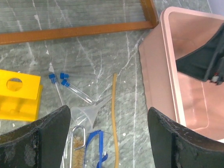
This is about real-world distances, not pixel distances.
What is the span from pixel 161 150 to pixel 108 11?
43.3cm

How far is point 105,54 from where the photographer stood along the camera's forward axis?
0.435 metres

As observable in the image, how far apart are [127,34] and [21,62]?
271 mm

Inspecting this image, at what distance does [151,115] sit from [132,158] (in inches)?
12.53

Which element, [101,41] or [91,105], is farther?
[101,41]

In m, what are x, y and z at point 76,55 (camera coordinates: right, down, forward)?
(-0.082, -0.068, 0.407)

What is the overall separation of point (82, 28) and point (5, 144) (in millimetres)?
369

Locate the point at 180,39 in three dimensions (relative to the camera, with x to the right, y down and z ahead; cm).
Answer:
(19.8, -13.0, 49.4)

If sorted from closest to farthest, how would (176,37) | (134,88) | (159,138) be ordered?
1. (159,138)
2. (134,88)
3. (176,37)

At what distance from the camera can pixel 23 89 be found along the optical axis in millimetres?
267

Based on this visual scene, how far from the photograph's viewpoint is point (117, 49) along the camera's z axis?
1.481ft

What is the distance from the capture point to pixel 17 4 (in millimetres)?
378

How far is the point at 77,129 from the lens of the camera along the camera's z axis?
375 mm

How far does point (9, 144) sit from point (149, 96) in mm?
379

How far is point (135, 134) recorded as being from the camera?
424 millimetres

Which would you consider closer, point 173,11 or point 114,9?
point 173,11

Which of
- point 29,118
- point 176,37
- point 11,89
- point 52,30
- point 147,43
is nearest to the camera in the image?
point 11,89

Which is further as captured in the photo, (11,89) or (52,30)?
(52,30)

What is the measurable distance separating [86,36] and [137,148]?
305 mm

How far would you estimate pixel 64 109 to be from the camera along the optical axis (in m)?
0.134

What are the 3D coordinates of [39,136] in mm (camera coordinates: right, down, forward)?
(-38, 27, 89)

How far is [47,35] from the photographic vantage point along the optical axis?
369 millimetres

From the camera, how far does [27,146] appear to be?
0.077 m
